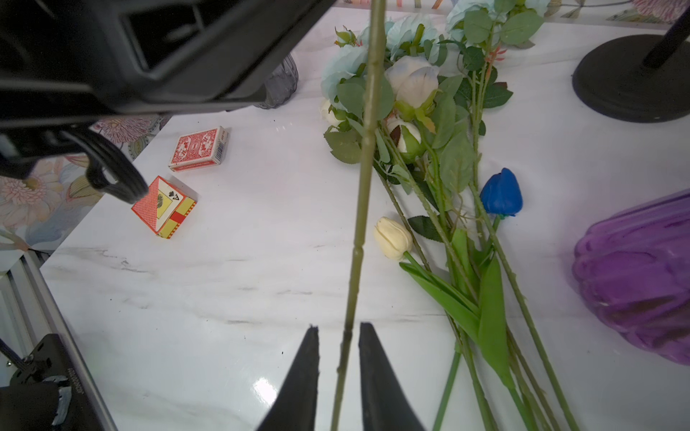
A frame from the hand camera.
### Which way should I push the cream tulip at (391, 239) to get it farther from the blue tulip at (501, 191): right or left, from the camera's view?
left

### Suppose two grippers wait at opposite side edges of the image. Which one, right or left, has the longer reach to the blue tulip at (501, 191)?
left

